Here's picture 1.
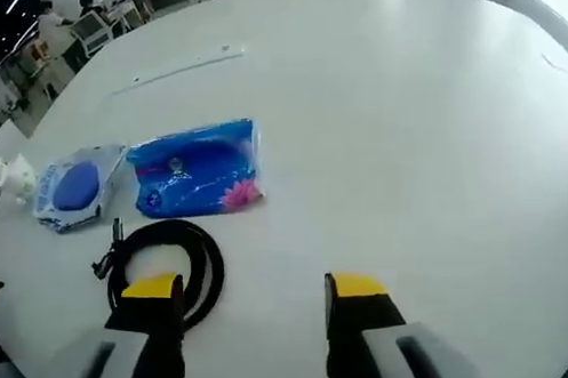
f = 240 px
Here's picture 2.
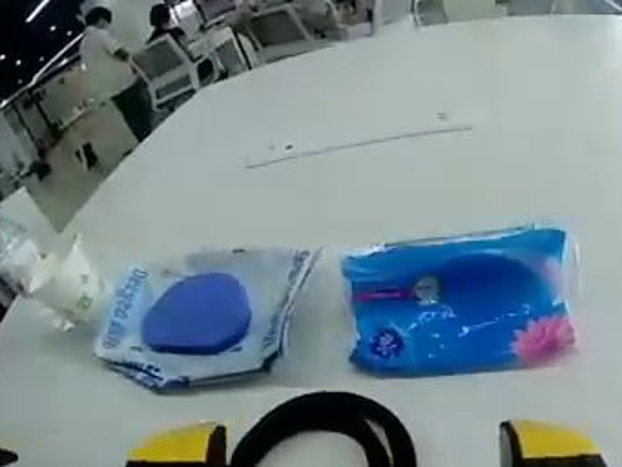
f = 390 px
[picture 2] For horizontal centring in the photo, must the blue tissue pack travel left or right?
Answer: Left
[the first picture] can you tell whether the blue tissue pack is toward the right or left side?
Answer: Left
